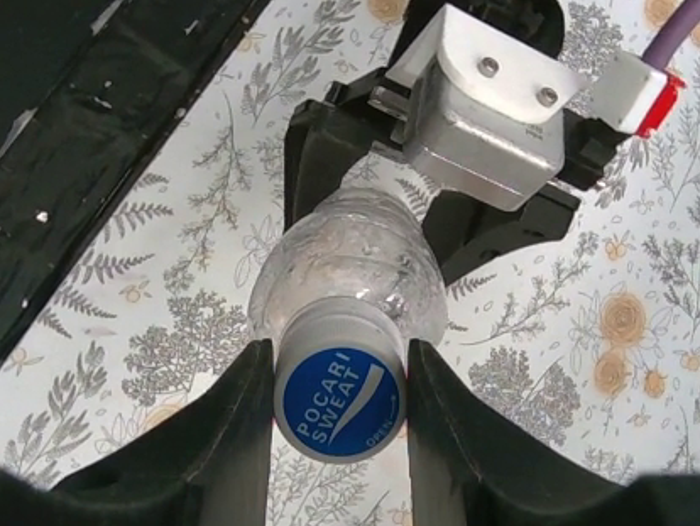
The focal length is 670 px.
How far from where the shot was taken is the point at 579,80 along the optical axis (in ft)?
0.657

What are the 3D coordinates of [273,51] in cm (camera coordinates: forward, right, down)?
(43.1, -5.0, -13.7)

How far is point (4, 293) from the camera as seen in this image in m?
0.389

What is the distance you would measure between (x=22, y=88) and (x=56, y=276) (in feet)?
0.371

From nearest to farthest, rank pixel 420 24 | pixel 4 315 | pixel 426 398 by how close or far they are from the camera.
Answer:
pixel 426 398 < pixel 420 24 < pixel 4 315

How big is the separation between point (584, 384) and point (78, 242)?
14.08 inches

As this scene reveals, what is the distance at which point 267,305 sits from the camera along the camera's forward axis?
172 millimetres

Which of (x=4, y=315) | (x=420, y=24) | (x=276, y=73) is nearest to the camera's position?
(x=420, y=24)

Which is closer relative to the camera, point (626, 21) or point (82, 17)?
point (82, 17)

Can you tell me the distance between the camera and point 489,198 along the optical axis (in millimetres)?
200

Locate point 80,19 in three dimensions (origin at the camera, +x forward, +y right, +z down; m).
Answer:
(0.403, -0.164, -0.148)

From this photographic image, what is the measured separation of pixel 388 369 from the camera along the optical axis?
138 millimetres

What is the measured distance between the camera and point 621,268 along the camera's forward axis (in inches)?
19.34

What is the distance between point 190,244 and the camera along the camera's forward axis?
16.28 inches

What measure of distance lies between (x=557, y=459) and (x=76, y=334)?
1.199 feet

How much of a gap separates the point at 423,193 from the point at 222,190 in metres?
0.135

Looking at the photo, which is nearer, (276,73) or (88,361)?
(88,361)

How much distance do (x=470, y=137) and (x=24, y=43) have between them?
0.326 meters

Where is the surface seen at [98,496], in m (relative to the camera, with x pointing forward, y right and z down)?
(0.067, -0.026, 0.024)

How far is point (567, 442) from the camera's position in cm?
47.5

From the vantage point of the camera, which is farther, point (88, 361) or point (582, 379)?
point (582, 379)

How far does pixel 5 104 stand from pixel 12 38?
1.57 inches

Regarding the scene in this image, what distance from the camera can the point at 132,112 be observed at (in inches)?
16.17
